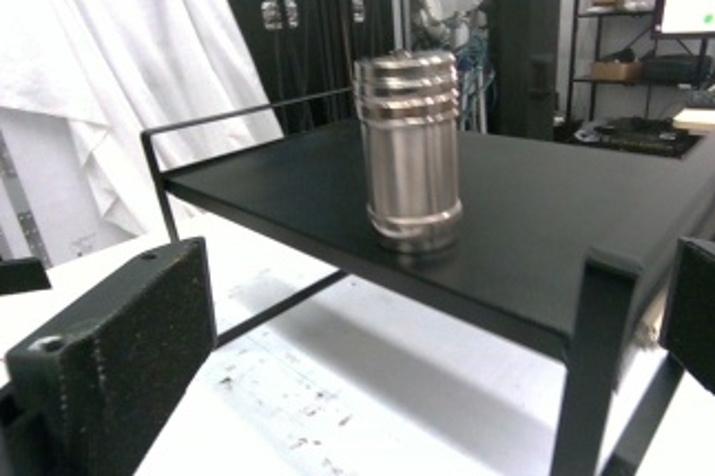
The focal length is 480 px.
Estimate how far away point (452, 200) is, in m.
0.207
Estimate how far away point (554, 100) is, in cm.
246.6
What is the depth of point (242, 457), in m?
0.296
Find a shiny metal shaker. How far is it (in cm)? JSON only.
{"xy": [406, 80], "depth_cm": 17.9}
